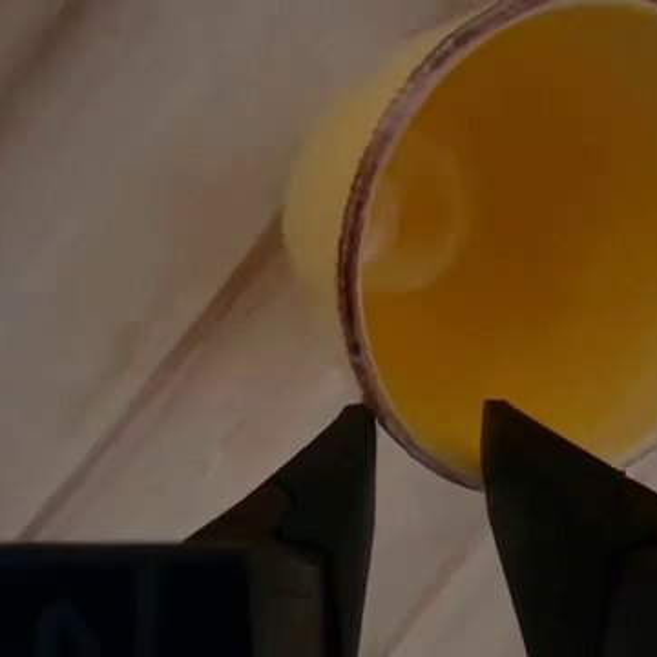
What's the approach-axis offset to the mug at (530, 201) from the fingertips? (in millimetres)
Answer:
53
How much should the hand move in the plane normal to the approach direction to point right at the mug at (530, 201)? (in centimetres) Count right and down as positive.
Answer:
(+2.7, -3.6)
